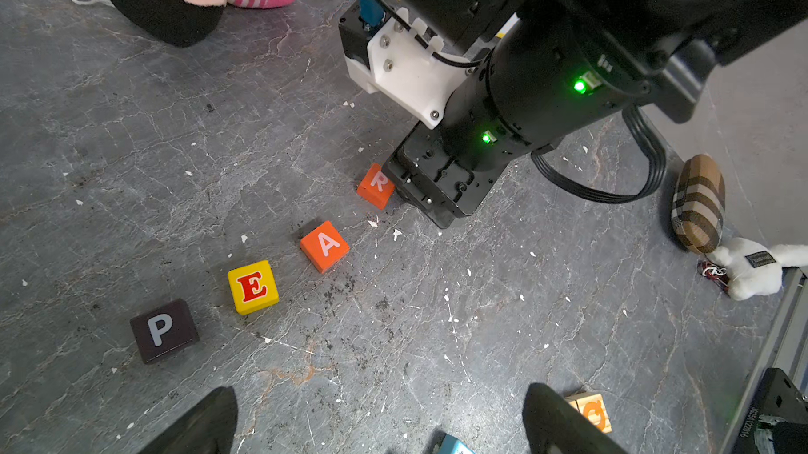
How far do the fingertips need to slide left or right to match up with the block at pixel (324, 246) (centimeters)? Reply in plain English.
4.5 cm left, more or less.
How much more forward travel do the fingers need to be level with the block at pixel (324, 246) (centimeters)? Reply in plain English.
Close to 15.1 cm.
